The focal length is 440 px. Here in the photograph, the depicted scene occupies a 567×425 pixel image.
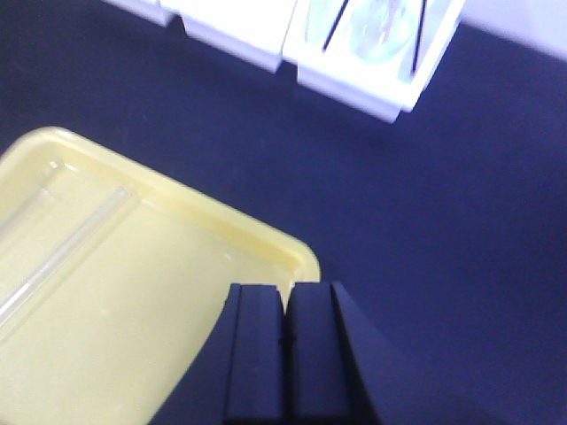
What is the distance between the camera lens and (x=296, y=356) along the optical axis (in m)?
0.088

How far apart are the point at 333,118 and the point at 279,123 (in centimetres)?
6.4

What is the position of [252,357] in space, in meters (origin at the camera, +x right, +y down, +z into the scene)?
(-0.006, 0.031, 0.085)

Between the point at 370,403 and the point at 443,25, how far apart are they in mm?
436

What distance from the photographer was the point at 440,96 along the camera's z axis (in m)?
0.535

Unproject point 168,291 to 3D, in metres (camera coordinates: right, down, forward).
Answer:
(-0.104, 0.084, 0.399)

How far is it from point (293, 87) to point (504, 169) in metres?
0.257

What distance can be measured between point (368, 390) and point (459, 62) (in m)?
0.574

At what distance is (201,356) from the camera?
0.284 feet

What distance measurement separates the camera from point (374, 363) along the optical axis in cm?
7.9

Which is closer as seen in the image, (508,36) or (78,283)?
(78,283)

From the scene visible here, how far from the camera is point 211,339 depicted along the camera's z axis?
0.302 feet

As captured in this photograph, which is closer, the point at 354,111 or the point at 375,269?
the point at 375,269

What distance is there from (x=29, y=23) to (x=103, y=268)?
348mm

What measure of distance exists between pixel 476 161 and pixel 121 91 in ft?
1.344

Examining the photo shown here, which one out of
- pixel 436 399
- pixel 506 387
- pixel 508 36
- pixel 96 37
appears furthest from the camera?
pixel 508 36

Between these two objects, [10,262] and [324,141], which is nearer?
[10,262]

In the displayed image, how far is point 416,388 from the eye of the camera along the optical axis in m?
0.072

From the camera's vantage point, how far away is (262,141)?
485 millimetres

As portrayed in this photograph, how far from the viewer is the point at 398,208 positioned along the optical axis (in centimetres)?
45.7

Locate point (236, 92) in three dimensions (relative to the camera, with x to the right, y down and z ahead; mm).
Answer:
(-55, -127, 515)

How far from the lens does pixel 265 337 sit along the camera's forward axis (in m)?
0.091

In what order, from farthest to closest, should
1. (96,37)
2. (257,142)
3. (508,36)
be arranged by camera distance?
(508,36)
(96,37)
(257,142)
